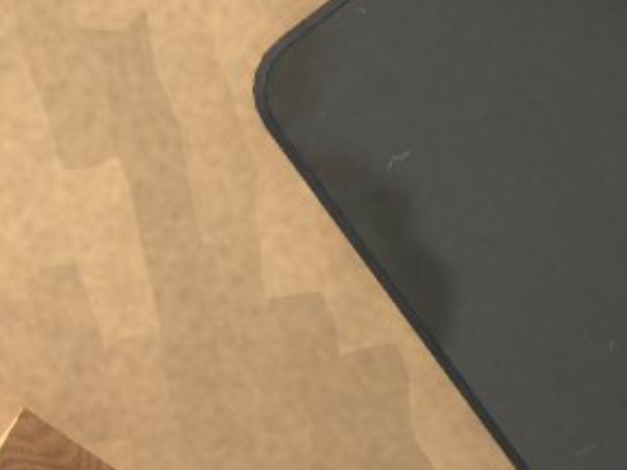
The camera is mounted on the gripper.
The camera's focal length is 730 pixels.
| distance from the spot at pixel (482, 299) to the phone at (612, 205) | 26 mm |
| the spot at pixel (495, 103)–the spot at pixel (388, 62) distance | 18 mm |
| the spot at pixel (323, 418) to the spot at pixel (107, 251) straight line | 52 mm |
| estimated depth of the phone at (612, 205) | 130 mm |
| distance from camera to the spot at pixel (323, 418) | 142 mm |
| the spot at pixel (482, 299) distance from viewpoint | 131 mm |
